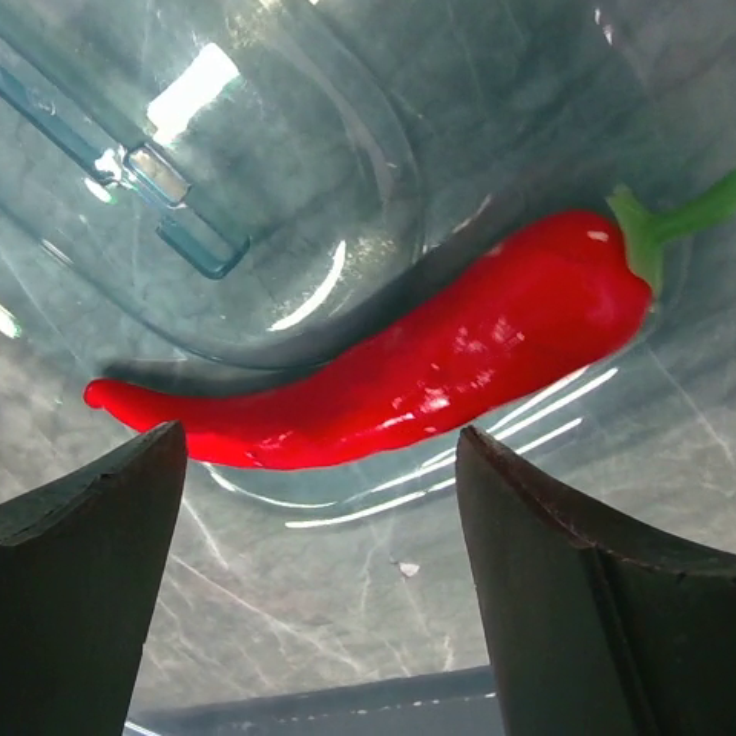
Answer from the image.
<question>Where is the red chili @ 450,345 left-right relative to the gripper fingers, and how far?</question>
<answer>Right 3.0 cm.</answer>
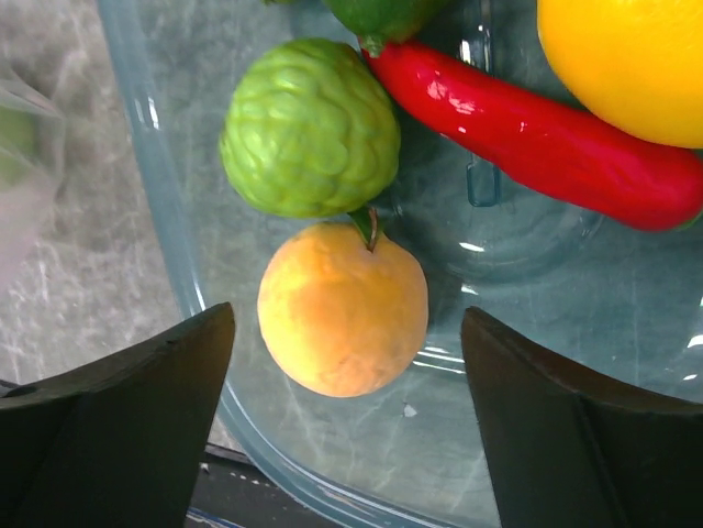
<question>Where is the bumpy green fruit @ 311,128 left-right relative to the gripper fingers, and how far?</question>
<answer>Left 1.2 cm.</answer>
